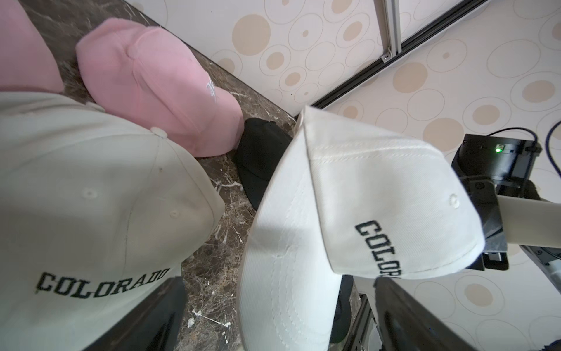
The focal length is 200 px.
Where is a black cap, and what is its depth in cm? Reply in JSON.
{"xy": [263, 143], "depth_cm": 41.4}
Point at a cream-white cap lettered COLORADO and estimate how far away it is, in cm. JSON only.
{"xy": [367, 210], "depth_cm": 12.6}
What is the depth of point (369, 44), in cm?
68.1
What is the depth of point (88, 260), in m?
0.128
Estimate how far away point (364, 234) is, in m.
0.127
